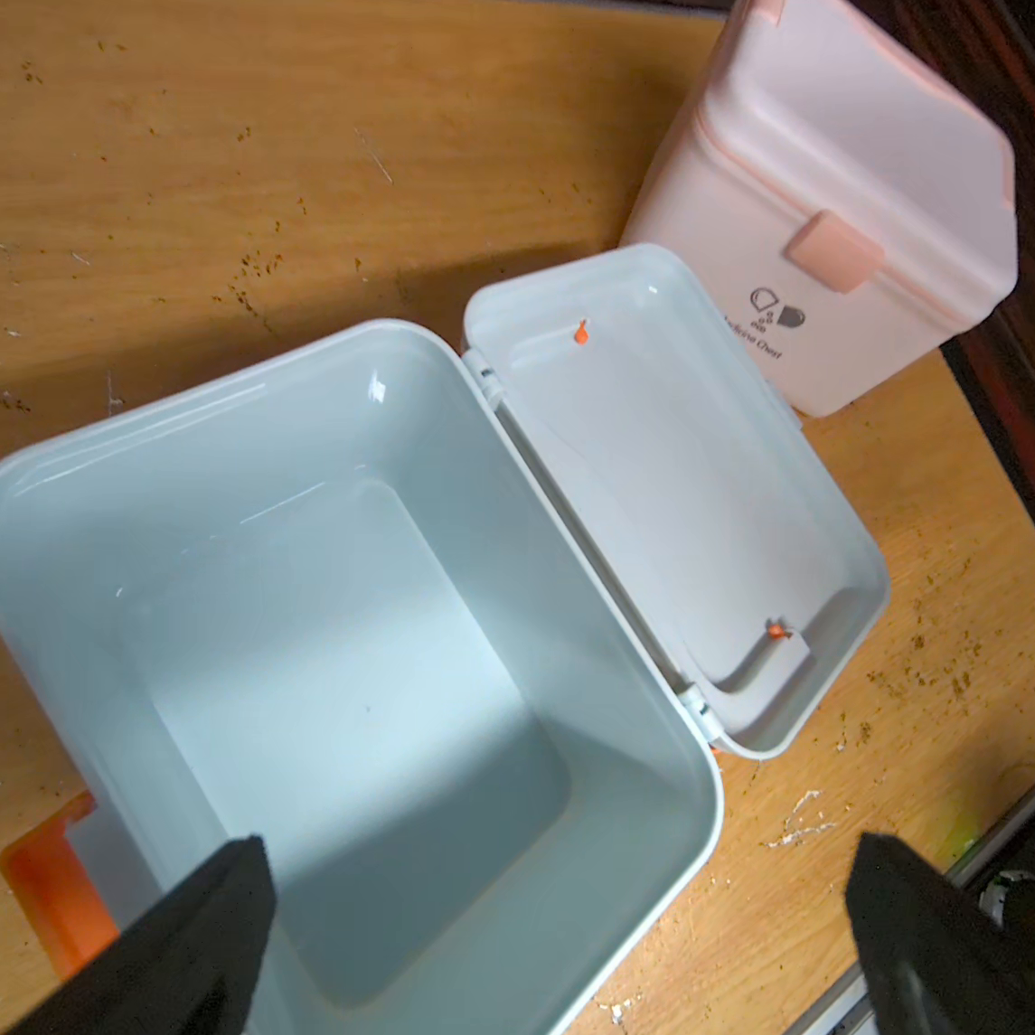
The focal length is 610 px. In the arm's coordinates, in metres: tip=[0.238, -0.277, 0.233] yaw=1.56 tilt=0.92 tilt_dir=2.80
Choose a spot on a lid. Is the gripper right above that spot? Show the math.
Lid: at (723, 539)
Where the gripper would land: (364, 817)
Offset right in the image ≈ 0.146 m
Offset up in the image ≈ 0.117 m
Image right, in the arm's axes = (cos(yaw), sin(yaw)) = (cos(1.56), sin(1.56)) = (0.011, 1.000)
Image up, in the arm's axes = (-sin(yaw), cos(yaw)) = (-1.000, 0.011)
Move = offset right × image right + offset up × image up = 0.146 × (0.011, 1.000) + 0.117 × (-1.000, 0.011) = (-0.115, 0.147) m
Goal = tip + move = (0.238, -0.277) + (-0.115, 0.147) = (0.123, -0.130) m
Distance to move = √((-0.115)² + 0.147²) = 0.187 m
Lined up (within 0.02 m)? 0.187 ≥ 0.02, so no
